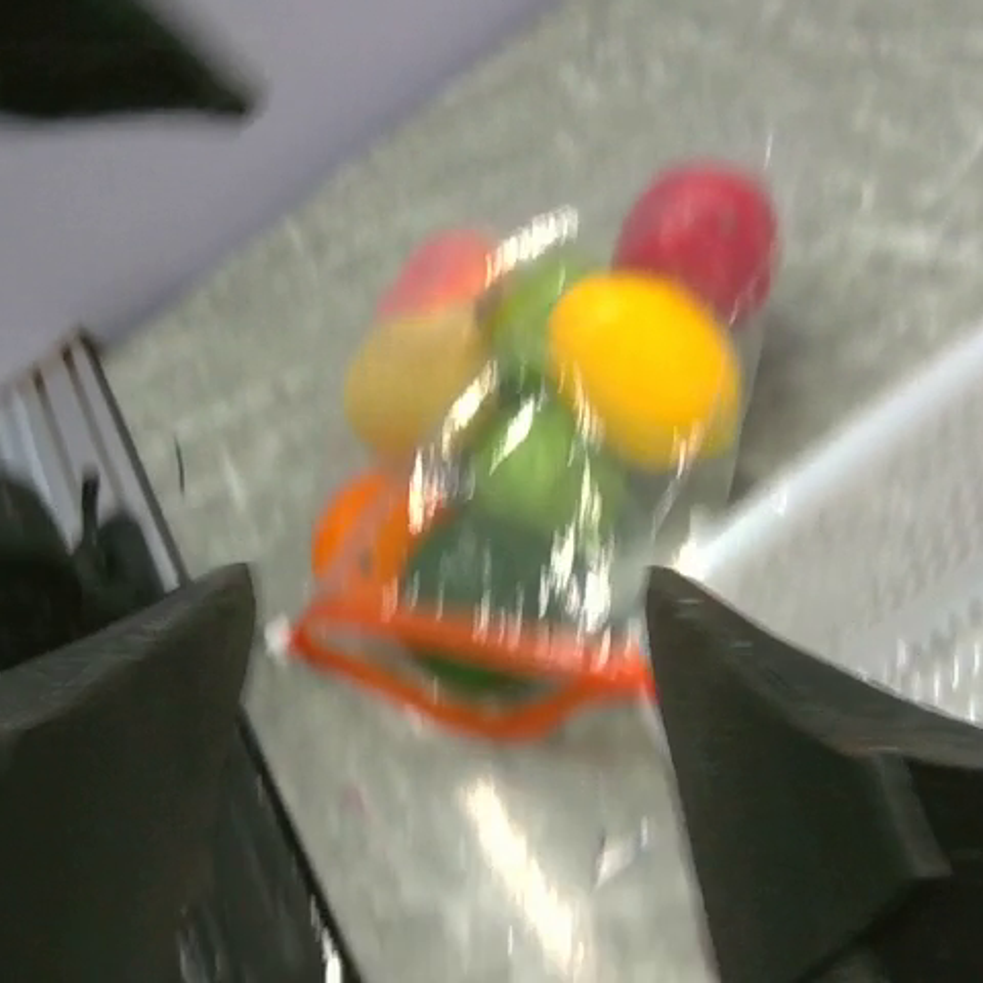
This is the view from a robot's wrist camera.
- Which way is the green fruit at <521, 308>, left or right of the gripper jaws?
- right
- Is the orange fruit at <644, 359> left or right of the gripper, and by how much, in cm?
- 7.1cm right
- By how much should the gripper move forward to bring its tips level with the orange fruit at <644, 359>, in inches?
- 6.4in
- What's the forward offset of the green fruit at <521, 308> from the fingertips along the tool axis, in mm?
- 218mm
